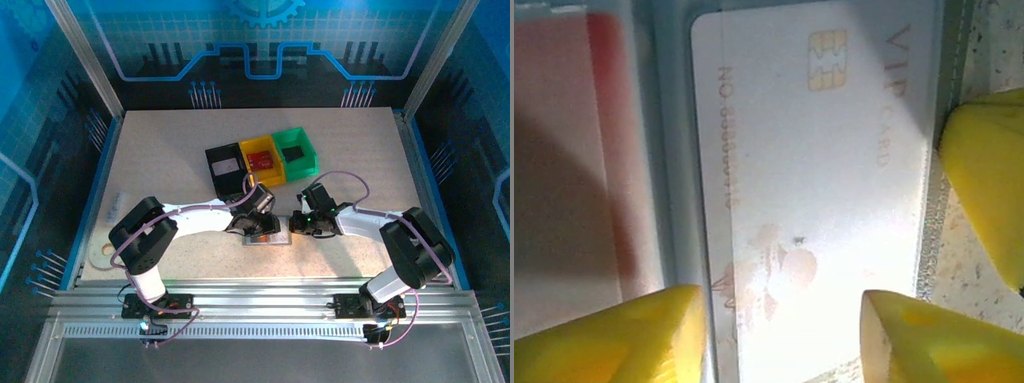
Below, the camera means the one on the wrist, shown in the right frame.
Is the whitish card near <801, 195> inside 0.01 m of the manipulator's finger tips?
no

